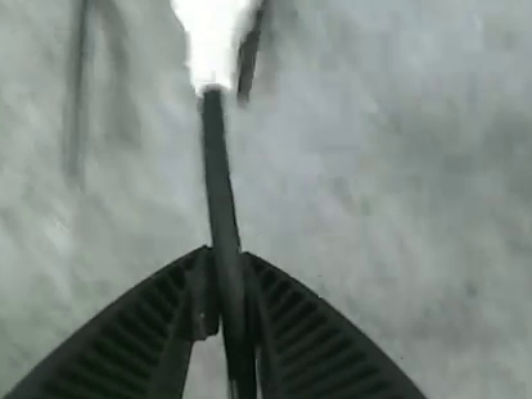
the surface at <348, 359> / the surface at <328, 22> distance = 11.1 centimeters
camera-to-surface at <105, 106> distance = 18.4 centimeters
camera depth of the surface at <531, 151> = 19.9 centimeters
